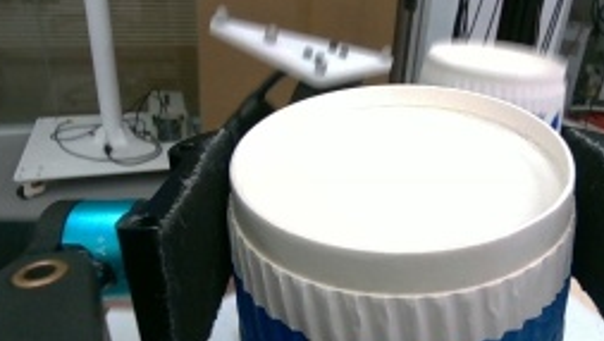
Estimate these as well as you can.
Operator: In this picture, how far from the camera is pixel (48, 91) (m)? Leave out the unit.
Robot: 2.514
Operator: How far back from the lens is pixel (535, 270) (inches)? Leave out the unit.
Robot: 2.9
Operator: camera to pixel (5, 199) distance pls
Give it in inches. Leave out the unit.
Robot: 76.7
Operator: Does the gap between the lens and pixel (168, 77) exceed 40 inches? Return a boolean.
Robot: true
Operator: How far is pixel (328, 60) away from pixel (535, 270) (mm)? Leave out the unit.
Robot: 194
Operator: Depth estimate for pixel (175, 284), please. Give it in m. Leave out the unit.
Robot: 0.079
